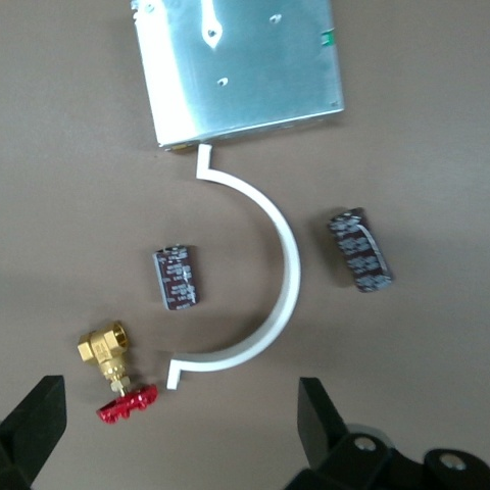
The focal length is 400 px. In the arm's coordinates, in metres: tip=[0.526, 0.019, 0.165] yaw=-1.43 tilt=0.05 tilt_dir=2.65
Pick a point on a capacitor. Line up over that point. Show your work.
Capacitor: at (179, 279)
Spot straight below the gripper: (198, 303)
Offset right in the picture ~ -0.014 m
Offset up in the picture ~ 0.021 m
Picture right, in the arm's axes = (cos(yaw), sin(yaw)) = (cos(-1.43), sin(-1.43)) = (0.140, -0.990)
Picture up, in the arm's axes = (-sin(yaw), cos(yaw)) = (0.990, 0.140)
Move = offset right * picture right + offset up * picture up = -0.014 * (0.140, -0.990) + 0.021 * (0.990, 0.140) = (0.019, 0.017) m
Goal = tip + move = (0.526, 0.019) + (0.019, 0.017) = (0.545, 0.036) m
Distance to move = sqrt(0.019**2 + 0.017**2) = 0.025 m
Lined up to begin with (within 0.02 m)? 0.025 >= 0.02, so no
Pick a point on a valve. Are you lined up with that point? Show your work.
Valve: at (113, 371)
Spot straight below the gripper: (198, 303)
Offset right in the picture ~ -0.070 m
Offset up in the picture ~ -0.055 m
Picture right, in the arm's axes = (cos(yaw), sin(yaw)) = (cos(-1.43), sin(-1.43)) = (0.140, -0.990)
Picture up, in the arm's axes = (-sin(yaw), cos(yaw)) = (0.990, 0.140)
Move = offset right * picture right + offset up * picture up = -0.070 * (0.140, -0.990) + (-0.055) * (0.990, 0.140) = (-0.064, 0.062) m
Goal = tip + move = (0.526, 0.019) + (-0.064, 0.062) = (0.462, 0.081) m
Distance to move = sqrt((-0.064)**2 + 0.062**2) = 0.089 m
Lined up (within 0.02 m)? 0.089 >= 0.02, so no
